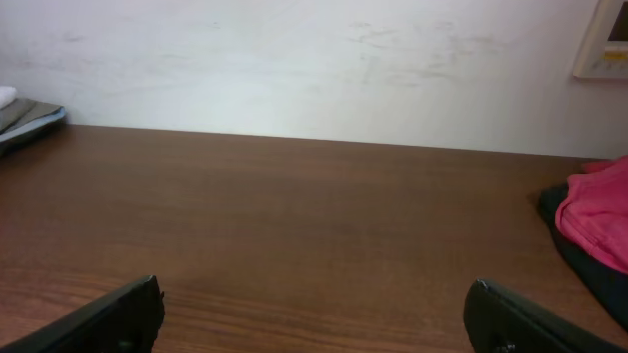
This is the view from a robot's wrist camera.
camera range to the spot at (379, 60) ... 552 millimeters
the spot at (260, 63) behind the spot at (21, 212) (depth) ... 166 millimeters
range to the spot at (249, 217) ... 412 millimeters
